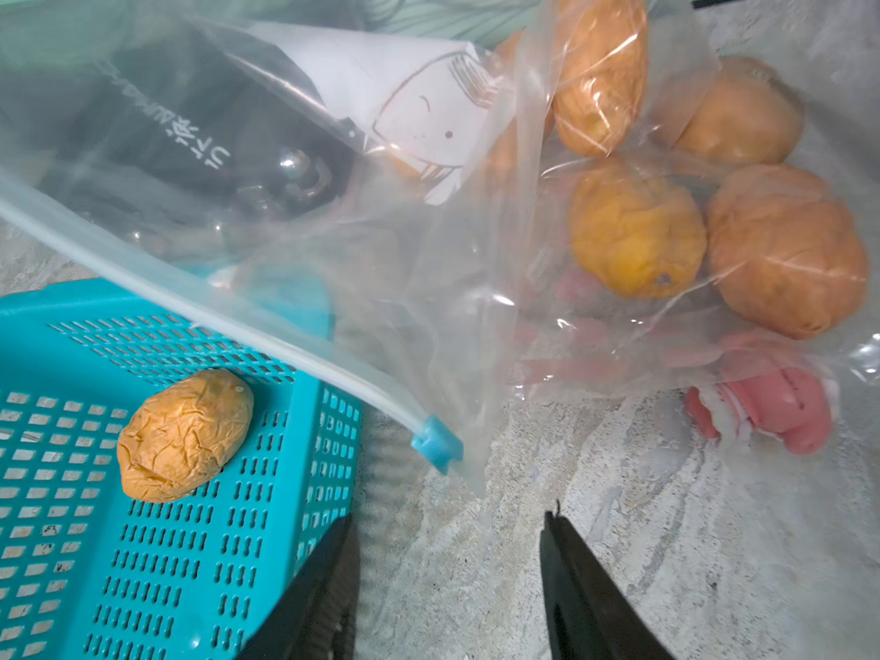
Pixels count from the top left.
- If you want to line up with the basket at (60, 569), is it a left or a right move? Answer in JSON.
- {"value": "left"}
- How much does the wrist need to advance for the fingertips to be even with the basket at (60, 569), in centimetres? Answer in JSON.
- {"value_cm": 9.4}
